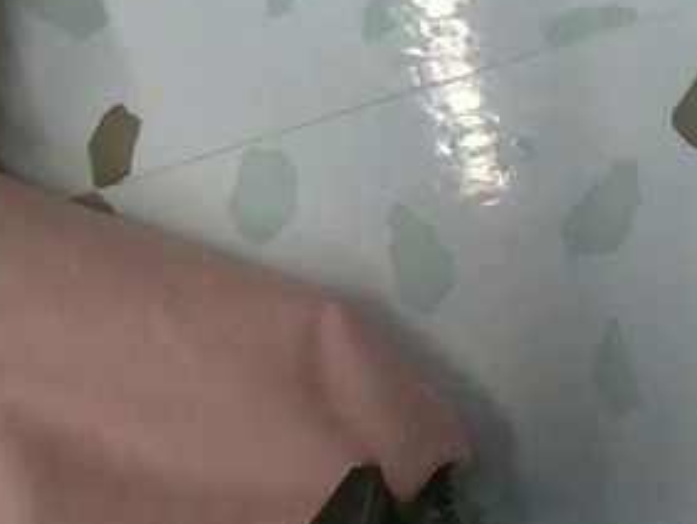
Estimate the distance from the camera to pixel (255,325). (in meters) Format: JSON
Answer: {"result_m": 0.145}
What's the spatial distance between pixel (495,280) and pixel (344,470)? (in meters) Format: JSON
Answer: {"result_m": 0.036}
Not the pixel distance, the real one: how far is pixel (549,65) from pixel (436,179)? (in meters) Format: JSON
Answer: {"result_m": 0.023}
What's the 3D distance pixel (255,325) to pixel (451,418)? (in meters) Format: JSON
Answer: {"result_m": 0.032}
Camera-to-pixel (112,255) range? (in meters) Format: JSON
Answer: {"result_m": 0.151}
